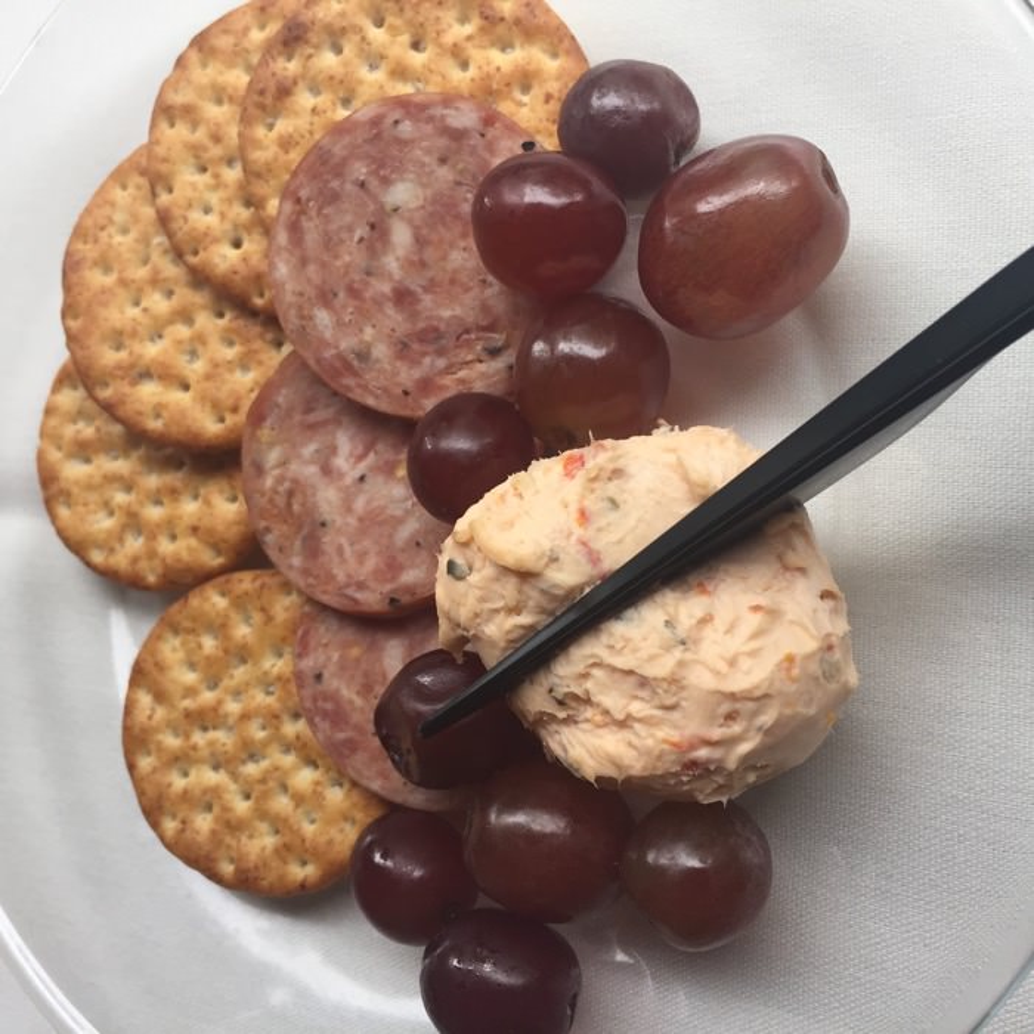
For the cracker with seeds at column 238, row 743 versus the red grape at column 742, row 235, the deeper object is the cracker with seeds.
By my estimate, the salami slice with fat marbling at column 399, row 256 is 26 cm from the camera.
The cheese spread ball at column 672, row 646 is at a depth of 22 cm.
The distance from the camera to the point at column 717, row 186 is 24 cm.
